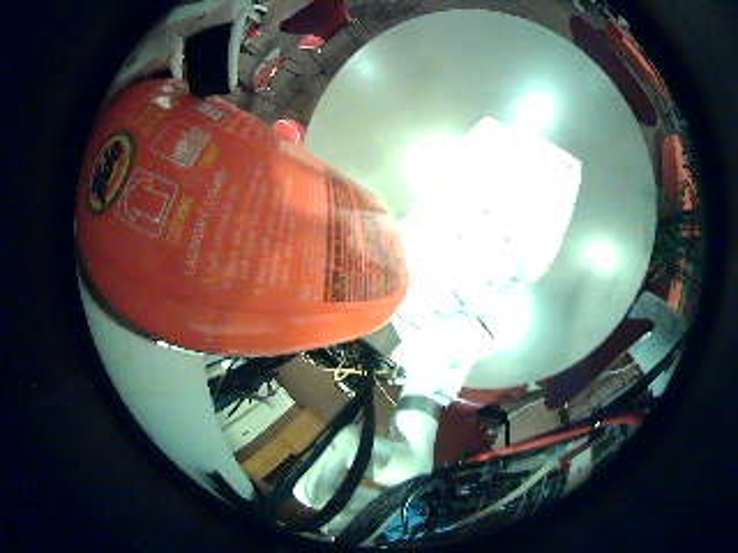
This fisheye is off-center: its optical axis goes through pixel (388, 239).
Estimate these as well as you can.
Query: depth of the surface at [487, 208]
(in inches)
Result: 9.5 inches
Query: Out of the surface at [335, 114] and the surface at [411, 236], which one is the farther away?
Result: The surface at [335, 114]
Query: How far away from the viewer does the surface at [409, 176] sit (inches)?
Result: 11.9 inches
